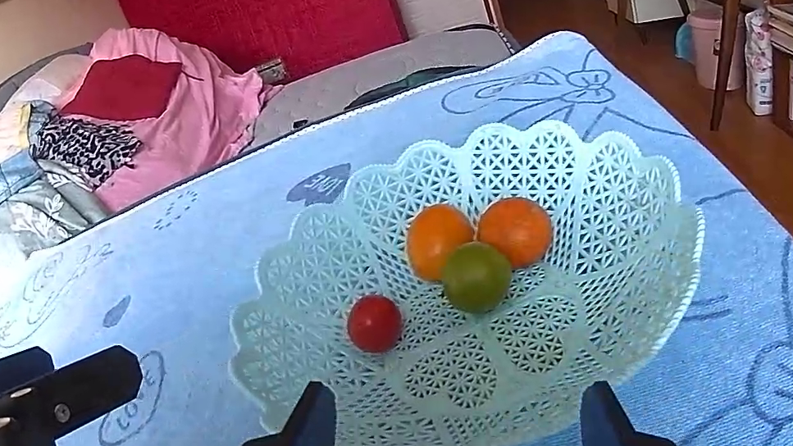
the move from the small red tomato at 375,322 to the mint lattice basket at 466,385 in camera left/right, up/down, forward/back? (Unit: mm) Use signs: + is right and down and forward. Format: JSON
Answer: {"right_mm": 44, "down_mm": 26, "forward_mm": -21}
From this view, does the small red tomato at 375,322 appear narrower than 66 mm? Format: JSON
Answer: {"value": true}
